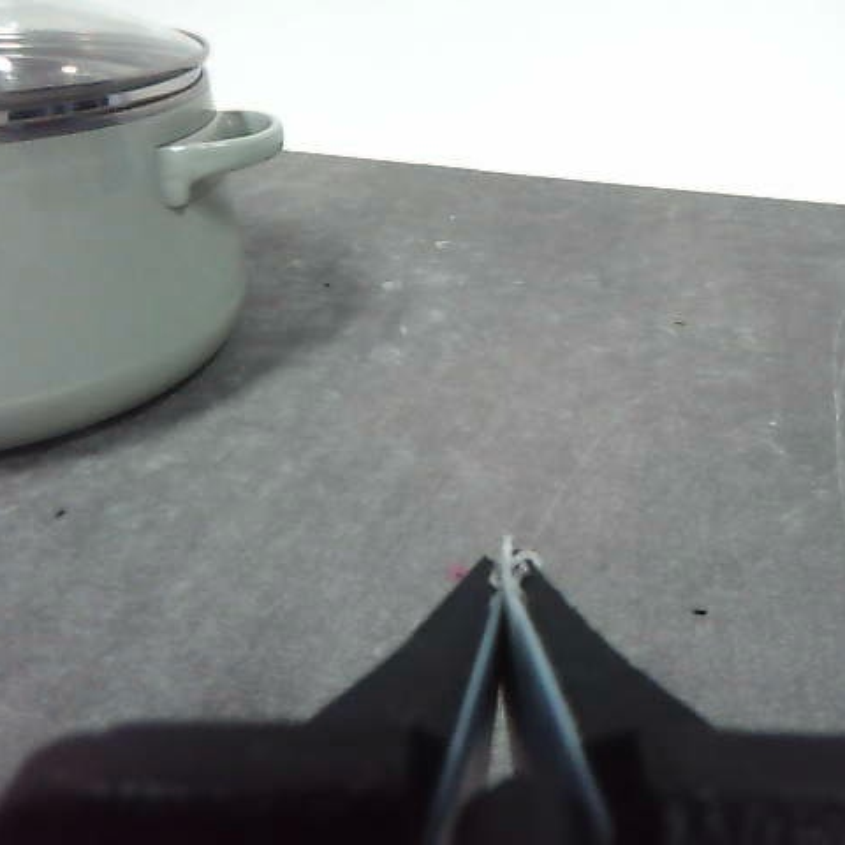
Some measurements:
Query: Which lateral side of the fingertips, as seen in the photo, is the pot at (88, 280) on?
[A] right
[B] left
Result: B
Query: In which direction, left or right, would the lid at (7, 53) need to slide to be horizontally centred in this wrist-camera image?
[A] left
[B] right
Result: B
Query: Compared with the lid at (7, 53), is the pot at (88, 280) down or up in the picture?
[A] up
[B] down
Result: B
